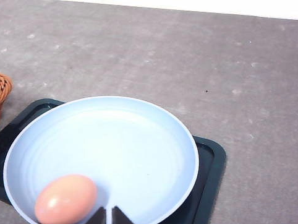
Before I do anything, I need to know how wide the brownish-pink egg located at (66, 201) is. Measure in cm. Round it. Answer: 6 cm
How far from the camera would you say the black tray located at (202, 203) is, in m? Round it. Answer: 0.27 m
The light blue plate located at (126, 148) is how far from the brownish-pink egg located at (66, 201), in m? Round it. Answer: 0.11 m
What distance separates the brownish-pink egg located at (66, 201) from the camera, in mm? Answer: 240 mm
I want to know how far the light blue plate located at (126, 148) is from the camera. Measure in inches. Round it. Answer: 13 in
